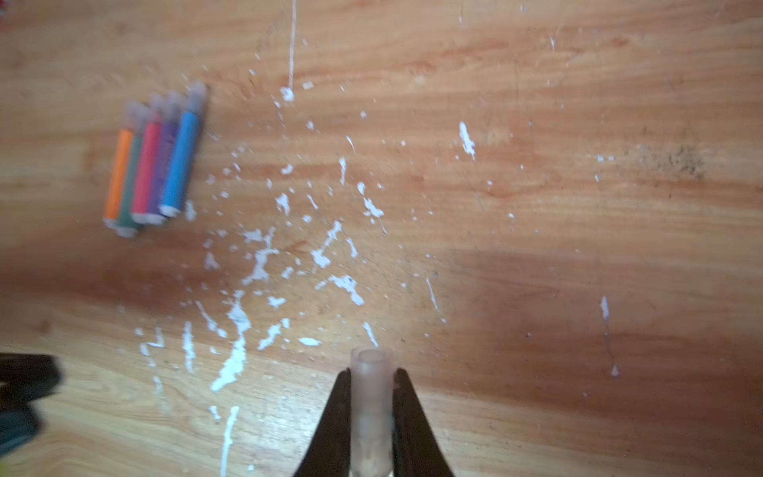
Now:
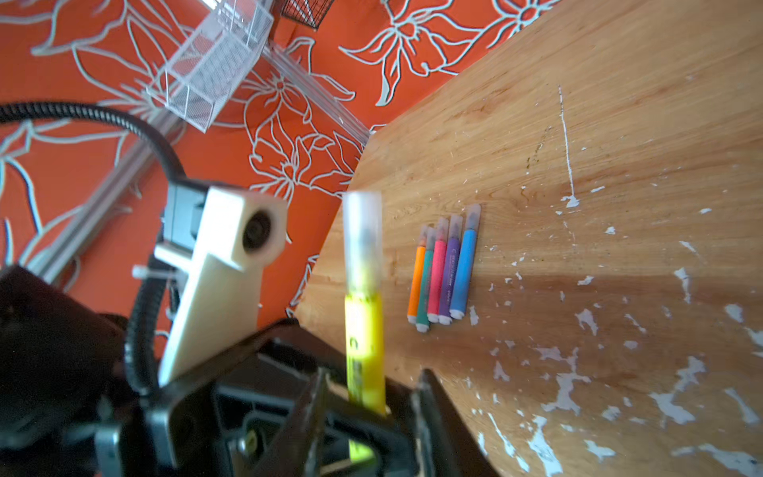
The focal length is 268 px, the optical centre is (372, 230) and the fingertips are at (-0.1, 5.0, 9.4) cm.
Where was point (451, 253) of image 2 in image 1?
[167, 140]
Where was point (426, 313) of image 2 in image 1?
[130, 213]
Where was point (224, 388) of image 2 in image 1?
out of view
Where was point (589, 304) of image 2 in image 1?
[286, 190]
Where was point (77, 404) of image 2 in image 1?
out of view
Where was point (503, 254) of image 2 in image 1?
[225, 144]
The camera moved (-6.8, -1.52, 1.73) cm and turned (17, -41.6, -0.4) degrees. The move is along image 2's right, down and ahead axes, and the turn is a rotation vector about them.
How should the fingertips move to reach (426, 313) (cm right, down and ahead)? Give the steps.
In image 1: (130, 213)
Lens distortion: small
Corrected for the turn = (130, 213) rotated by (-17, 41.6, 0.4) degrees = (369, 290)
Parallax in x = 369 - 426 = -57 px
Pixels from centre = 369 - 372 = -3 px
Depth = (focal length * move right - pixels from centre * move ahead) / parallax = (268 * (-6.8) - (-3) * 1.73) / (-57) = (-1822.4 - (-5.19)) / (-57) = -1817.21 / (-57) = 31.9 cm
Right of the camera ~ 6.4 cm
Down from the camera ~ 9.2 cm
Offset = (right, down, depth) - fingertips = (6.4, 9.2, 31.9) - (-0.1, 5.0, 9.4) = (6.5, 4.2, 22.5) cm
Between the fingers? no
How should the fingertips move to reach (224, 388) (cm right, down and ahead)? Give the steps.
In image 1: out of view, so can't triangulate
Estimated depth ~ 10.3 cm
Right of the camera ~ -5.7 cm
Down from the camera ~ 5.7 cm
Offset = (right, down, depth) - fingertips = (-5.7, 5.7, 10.3) - (-0.1, 5.0, 9.4) = (-5.6, 0.7, 0.9) cm
Between the fingers? no
